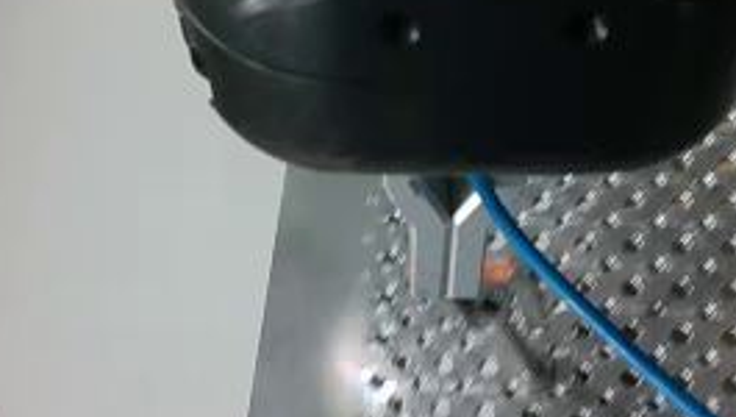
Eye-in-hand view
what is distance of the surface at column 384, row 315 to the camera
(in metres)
Seen from the camera, the surface at column 384, row 315 lies at a depth of 0.395 m.
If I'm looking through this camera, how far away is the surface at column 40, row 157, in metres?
The surface at column 40, row 157 sits 0.499 m from the camera.
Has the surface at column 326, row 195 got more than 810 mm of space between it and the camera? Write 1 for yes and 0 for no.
0
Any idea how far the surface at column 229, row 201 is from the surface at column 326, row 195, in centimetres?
A straight line from the surface at column 229, row 201 to the surface at column 326, row 195 would be 5.8 cm long.
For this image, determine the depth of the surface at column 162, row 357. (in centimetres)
From the viewpoint of this photo, the surface at column 162, row 357 is 43.0 cm away.
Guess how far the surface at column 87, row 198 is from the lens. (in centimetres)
Looking through the camera, the surface at column 87, row 198 is about 47.9 cm away.
